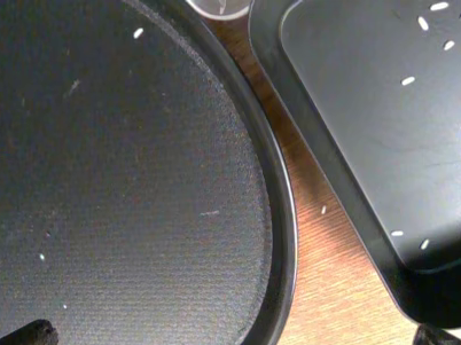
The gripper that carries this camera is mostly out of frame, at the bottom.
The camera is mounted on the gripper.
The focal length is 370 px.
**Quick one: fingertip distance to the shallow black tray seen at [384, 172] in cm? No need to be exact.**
15

